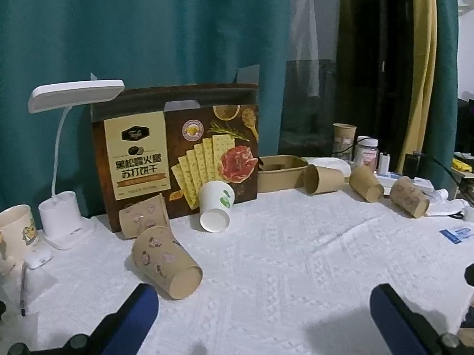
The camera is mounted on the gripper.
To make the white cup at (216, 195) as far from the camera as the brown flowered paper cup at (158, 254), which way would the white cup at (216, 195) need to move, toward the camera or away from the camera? toward the camera
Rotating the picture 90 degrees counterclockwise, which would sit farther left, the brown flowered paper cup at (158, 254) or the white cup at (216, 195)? the white cup
